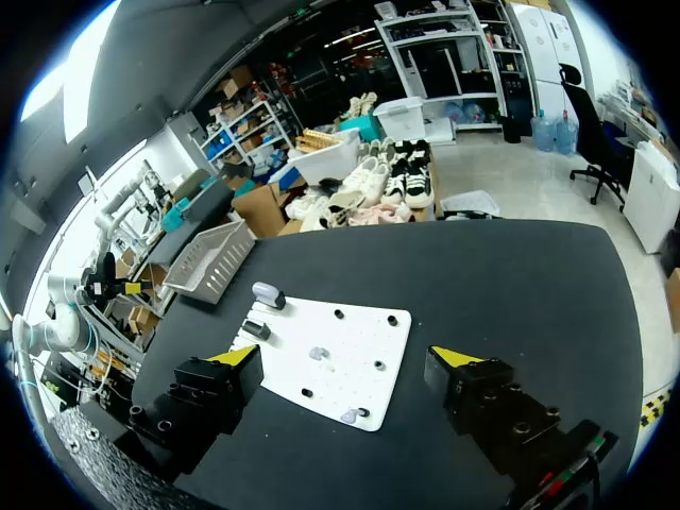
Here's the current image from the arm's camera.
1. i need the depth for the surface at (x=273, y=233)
Looks like 66.4 in.
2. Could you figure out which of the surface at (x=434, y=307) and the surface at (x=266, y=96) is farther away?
the surface at (x=266, y=96)
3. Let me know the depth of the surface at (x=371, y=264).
Looks like 14.7 in.
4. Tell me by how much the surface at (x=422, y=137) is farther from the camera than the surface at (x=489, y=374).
It's 42.6 in farther away.
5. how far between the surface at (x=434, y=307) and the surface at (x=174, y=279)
About 32.3 in, straight-line.
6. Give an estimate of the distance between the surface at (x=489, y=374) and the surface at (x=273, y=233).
Looks like 69.1 in.
